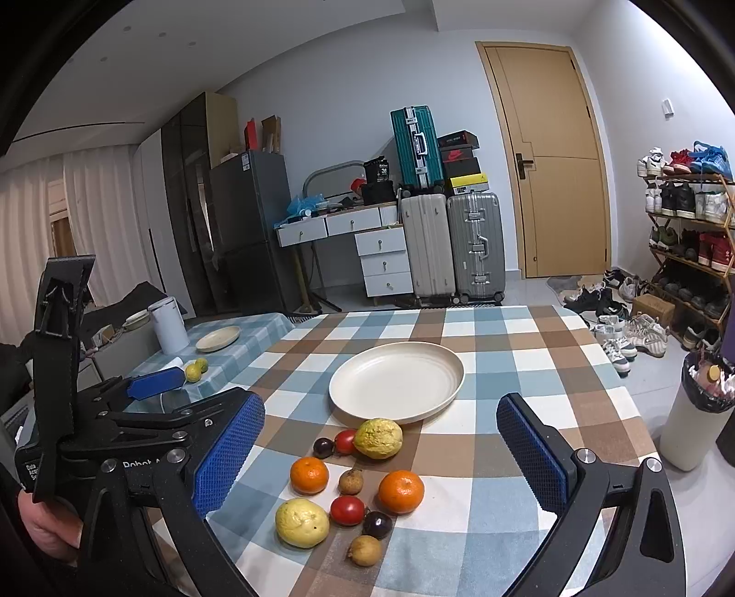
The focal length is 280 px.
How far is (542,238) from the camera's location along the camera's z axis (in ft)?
6.792

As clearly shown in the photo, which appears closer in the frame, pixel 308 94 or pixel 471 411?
pixel 471 411

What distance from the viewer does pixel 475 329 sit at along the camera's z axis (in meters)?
0.550

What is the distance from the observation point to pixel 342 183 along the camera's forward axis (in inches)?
88.40

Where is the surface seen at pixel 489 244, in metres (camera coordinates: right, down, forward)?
(0.714, -0.483, 1.719)

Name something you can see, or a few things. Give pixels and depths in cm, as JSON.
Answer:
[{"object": "dark plums", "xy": [378, 524], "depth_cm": 19.5}]

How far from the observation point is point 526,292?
1955 mm

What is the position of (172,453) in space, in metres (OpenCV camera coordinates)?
(-0.066, 0.043, 0.064)

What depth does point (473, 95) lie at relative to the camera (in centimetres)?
170.1

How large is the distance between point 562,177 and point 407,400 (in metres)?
2.437

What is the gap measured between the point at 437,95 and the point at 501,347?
2.325 metres

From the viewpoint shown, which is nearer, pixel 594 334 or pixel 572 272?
pixel 594 334

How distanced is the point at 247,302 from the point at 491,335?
93.20 inches

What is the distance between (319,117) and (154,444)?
2.754 metres

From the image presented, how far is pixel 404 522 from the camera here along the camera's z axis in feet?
0.690

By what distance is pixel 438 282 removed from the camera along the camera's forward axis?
6.331 feet

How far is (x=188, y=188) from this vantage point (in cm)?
211.7

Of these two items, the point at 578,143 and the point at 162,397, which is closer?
the point at 162,397
